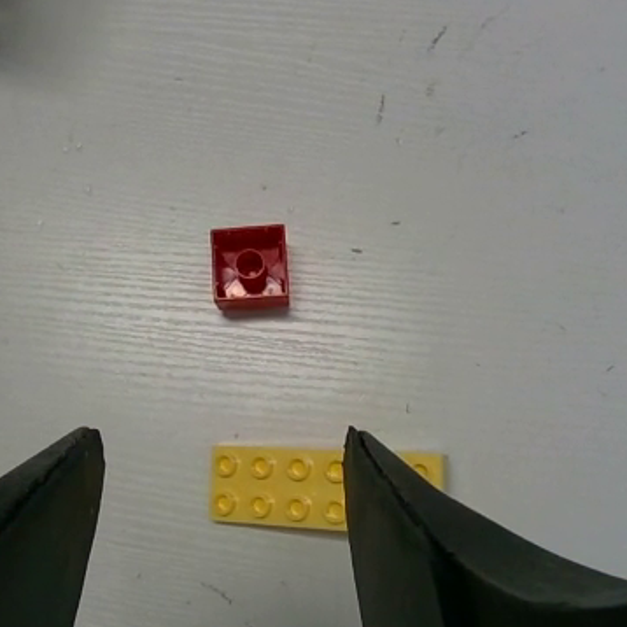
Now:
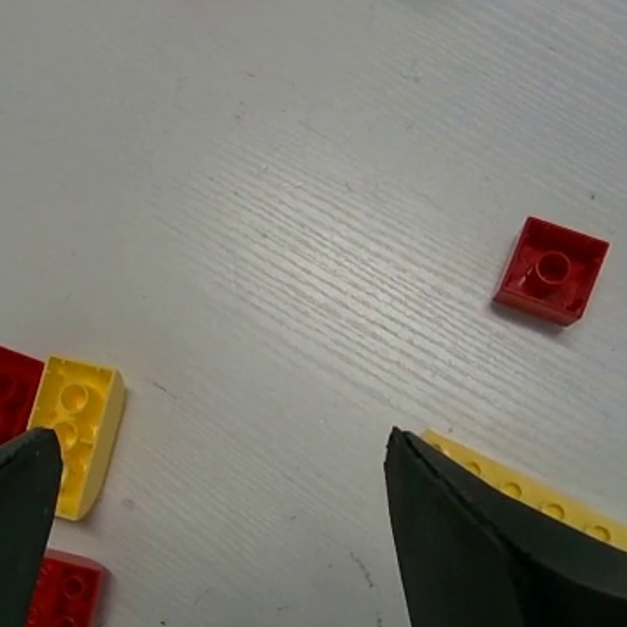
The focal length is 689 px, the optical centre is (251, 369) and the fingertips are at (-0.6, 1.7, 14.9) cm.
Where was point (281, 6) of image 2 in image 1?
out of view
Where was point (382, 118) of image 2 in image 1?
[65, 193]
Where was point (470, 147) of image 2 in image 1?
[149, 188]
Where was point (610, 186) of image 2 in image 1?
[274, 173]
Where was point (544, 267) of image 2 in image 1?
[244, 267]
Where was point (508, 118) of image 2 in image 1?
[168, 150]
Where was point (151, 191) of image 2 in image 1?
out of view
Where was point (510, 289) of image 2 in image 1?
[226, 297]
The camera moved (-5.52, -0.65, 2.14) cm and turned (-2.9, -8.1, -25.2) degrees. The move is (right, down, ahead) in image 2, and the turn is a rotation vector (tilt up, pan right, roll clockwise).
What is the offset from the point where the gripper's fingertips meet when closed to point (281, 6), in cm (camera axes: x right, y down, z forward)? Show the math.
In image 1: out of view, so can't triangulate
Depth by eye ≈ 31.9 cm
Right of the camera ≈ 1.4 cm
Down from the camera ≈ -17.0 cm
Offset = (right, down, depth) - fingertips = (1.4, -17.0, 31.9) - (-0.6, 1.7, 14.9) = (2.0, -18.7, 17.0) cm
Would closing now pinch that exact spot? no
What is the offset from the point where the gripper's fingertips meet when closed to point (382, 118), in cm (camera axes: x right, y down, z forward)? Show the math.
In image 1: (65, 193)
Lens distortion: small
With the camera's turn undone = (65, 193) rotated by (2.9, 8.1, 25.2) degrees = (260, 118)
Disparity in x = 260 - 382 = -122 px
Pixels from centre = 260 - 251 = 9 px
Depth = (focal length × move right - pixels from centre × move ahead) / disparity = (689 × (-5.52) - 9 × 2.14) / (-122) = (-3803.28 - 19.26) / (-122) = -3822.54 / (-122) = 31.3 cm
Right of the camera = (x - centre x) × depth / focal length = (382 - 251) × 31.3 / 689 = 6.0 cm
Down from the camera = (y - centre y) × depth / focal length = (118 - 369) × 31.3 / 689 = -11.4 cm
Offset = (right, down, depth) - fingertips = (6.0, -11.4, 31.3) - (-0.6, 1.7, 14.9) = (6.6, -13.1, 16.4) cm
Would closing now pinch that exact spot? no
